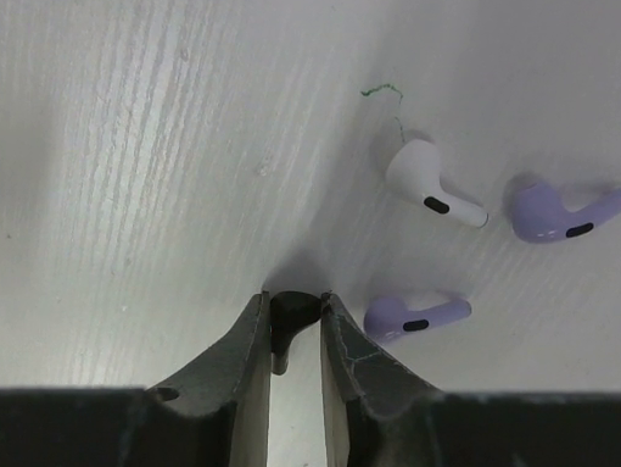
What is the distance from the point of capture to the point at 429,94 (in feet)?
0.416

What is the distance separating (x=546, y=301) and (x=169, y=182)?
12.1cm

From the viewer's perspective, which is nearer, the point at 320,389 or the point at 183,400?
the point at 183,400

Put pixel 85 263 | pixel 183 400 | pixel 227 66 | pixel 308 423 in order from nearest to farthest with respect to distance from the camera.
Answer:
pixel 183 400 → pixel 227 66 → pixel 85 263 → pixel 308 423

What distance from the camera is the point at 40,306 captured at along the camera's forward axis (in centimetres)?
15.4

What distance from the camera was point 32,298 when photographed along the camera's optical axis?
15.3 centimetres

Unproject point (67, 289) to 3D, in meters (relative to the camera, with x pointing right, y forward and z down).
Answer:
(-0.079, 0.151, 0.018)

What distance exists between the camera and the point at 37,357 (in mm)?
162

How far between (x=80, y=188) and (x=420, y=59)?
102 mm

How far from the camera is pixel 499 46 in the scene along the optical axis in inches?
4.80

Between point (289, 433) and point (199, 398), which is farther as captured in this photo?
point (289, 433)

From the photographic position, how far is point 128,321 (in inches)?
6.12

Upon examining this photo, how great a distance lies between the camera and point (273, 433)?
0.564ft

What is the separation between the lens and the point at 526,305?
0.489 ft

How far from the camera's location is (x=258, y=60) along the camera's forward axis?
0.125 metres

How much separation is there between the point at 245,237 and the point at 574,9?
104 mm

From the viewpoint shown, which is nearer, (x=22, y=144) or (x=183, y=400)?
(x=183, y=400)

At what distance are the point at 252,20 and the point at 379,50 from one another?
33mm

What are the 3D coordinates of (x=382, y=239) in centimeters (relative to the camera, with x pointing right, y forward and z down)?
(2.2, 14.2, 0.2)

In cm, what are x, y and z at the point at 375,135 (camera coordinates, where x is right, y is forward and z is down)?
(1.8, 13.1, -2.7)

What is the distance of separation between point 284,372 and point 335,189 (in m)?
0.066

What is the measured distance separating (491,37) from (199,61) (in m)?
0.075

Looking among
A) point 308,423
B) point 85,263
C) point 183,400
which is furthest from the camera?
point 308,423
